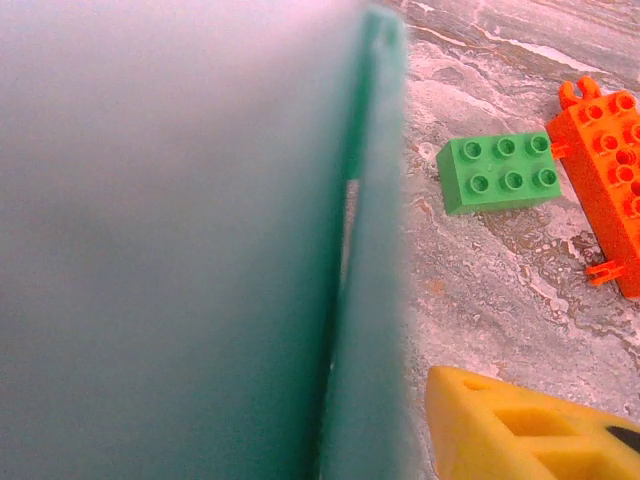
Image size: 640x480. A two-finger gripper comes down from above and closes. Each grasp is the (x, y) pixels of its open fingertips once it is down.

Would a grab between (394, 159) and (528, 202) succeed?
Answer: No

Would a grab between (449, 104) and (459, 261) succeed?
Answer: Yes

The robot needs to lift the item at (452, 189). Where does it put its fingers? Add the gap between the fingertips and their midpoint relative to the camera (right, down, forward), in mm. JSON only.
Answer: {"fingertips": [[481, 126], [501, 233]], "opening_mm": 55, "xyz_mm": [83, -30, 190]}

